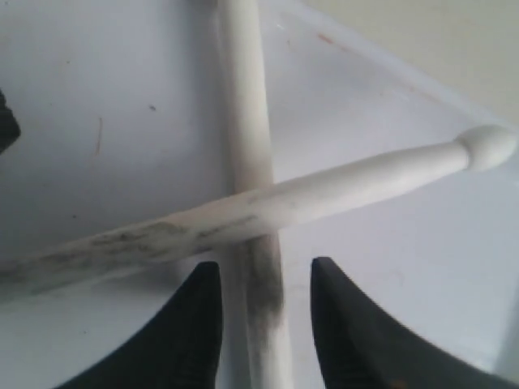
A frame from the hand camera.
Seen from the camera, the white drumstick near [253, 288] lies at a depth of 5.0 in.
